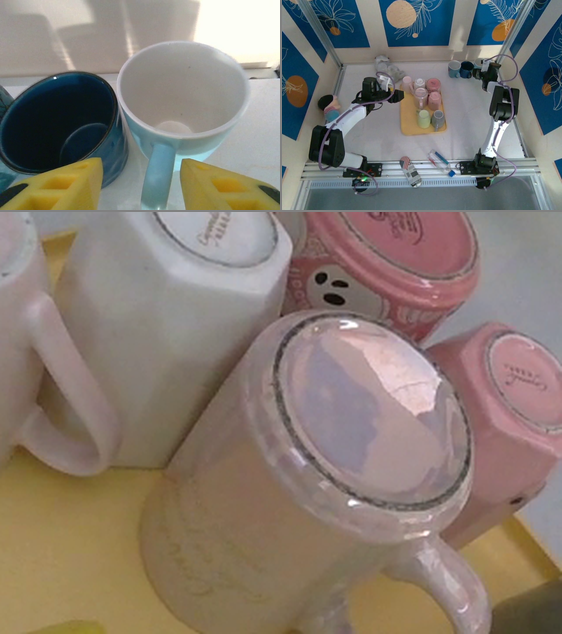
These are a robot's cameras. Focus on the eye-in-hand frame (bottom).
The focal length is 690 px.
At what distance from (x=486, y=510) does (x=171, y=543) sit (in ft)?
0.407

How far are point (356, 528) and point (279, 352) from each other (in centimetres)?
5.7

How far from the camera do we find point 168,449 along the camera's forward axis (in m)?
0.288

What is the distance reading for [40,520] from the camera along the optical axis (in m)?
0.272

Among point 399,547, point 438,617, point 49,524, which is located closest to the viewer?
point 399,547

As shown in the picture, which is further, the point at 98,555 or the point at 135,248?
the point at 98,555

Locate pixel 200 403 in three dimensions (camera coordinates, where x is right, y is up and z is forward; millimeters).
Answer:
(-29, 7, 261)

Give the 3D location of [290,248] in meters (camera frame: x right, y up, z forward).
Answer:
(0.003, 0.063, 0.246)

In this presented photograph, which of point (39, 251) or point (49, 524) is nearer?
point (39, 251)

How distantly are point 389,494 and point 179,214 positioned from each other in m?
0.113

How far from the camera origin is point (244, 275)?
22.7cm

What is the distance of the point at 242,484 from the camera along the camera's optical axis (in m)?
0.208

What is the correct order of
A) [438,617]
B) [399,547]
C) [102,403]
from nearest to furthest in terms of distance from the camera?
[399,547], [102,403], [438,617]

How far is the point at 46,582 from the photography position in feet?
0.858

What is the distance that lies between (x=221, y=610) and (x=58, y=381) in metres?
0.100

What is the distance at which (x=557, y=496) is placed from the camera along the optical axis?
411 millimetres

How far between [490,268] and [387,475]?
354 millimetres

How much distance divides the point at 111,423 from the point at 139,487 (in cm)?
5.1

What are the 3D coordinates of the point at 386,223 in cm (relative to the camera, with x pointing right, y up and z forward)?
(4.3, 8.1, 27.3)

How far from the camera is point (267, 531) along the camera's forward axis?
0.691 feet

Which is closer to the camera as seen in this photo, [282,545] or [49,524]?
[282,545]

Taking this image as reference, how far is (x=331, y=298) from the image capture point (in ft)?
0.868

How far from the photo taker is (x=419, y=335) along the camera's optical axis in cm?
27.9
